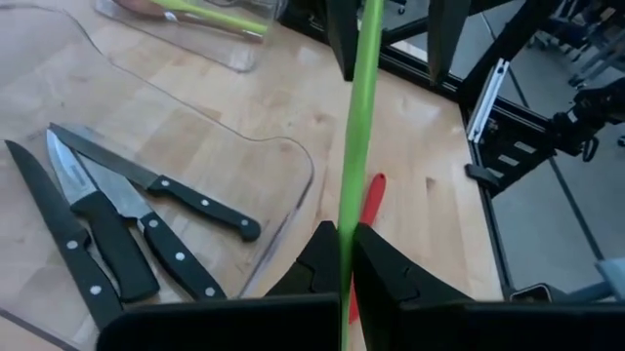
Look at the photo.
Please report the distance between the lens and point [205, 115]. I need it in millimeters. Depth: 356 mm.
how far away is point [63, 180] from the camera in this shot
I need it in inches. 10 in, roughly.
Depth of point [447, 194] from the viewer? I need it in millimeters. Maybe 418 mm.
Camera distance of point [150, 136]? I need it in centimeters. Close to 31 cm.
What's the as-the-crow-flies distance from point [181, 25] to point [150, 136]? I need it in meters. That's roughly 0.22 m.
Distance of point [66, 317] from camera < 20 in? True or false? true
